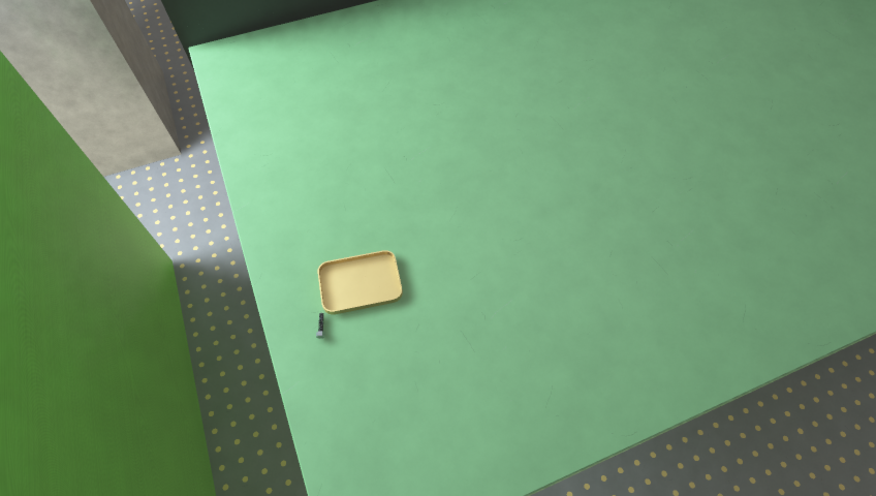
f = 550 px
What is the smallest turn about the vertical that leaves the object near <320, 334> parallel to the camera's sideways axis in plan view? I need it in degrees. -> 86 degrees.
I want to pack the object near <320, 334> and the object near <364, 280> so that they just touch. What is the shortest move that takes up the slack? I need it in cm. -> 0.5 cm.
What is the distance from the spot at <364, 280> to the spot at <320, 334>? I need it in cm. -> 11.8 cm.
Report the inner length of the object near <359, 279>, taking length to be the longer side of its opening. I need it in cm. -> 12.8 cm.
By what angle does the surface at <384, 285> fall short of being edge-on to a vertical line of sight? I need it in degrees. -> 90 degrees.
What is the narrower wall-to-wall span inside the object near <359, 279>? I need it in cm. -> 9.1 cm.
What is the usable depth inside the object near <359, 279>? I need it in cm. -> 1.0 cm.
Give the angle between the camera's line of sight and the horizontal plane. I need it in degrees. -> 58 degrees.
